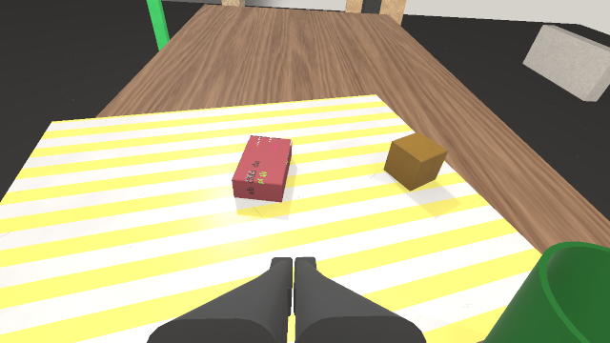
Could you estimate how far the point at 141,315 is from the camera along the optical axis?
0.631 ft

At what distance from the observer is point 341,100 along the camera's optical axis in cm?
44.3

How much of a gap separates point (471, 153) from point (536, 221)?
10.6 centimetres

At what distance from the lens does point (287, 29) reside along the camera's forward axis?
28.35 inches

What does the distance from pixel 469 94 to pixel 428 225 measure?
1.068 ft

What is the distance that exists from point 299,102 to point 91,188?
0.888 ft

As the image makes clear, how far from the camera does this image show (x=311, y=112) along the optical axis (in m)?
0.409

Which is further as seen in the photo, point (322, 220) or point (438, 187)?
point (438, 187)

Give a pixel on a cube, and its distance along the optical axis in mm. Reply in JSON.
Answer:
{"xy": [415, 160], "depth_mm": 280}

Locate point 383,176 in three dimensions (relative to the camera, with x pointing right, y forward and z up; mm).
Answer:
(83, 314, -6)

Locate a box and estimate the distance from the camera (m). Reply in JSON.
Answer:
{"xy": [263, 169], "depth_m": 0.275}

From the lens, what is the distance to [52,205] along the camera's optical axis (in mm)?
258

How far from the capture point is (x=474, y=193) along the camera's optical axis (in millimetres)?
302

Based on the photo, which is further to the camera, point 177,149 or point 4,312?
point 177,149

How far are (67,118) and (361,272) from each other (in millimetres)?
2100

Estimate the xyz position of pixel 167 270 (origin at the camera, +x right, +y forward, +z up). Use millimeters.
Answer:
(-100, 218, -72)

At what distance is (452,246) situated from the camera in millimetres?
250

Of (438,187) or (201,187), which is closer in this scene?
(201,187)

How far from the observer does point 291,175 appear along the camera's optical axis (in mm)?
306
